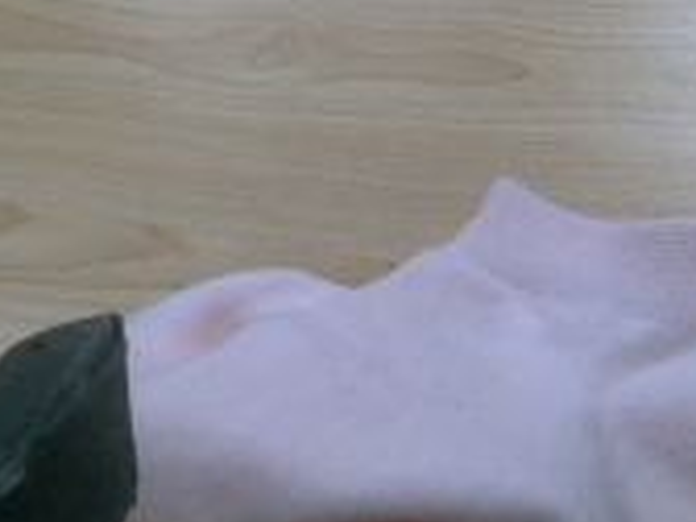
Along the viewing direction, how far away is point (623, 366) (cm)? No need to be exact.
It's about 15 centimeters away.
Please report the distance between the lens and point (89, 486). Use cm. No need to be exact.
The depth is 8 centimeters.
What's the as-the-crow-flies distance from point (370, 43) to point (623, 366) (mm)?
I get 101 millimeters.
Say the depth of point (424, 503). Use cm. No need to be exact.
I'd estimate 11 centimeters.
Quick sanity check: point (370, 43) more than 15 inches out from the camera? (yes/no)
no
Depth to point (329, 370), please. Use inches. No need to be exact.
Approximately 5 inches.
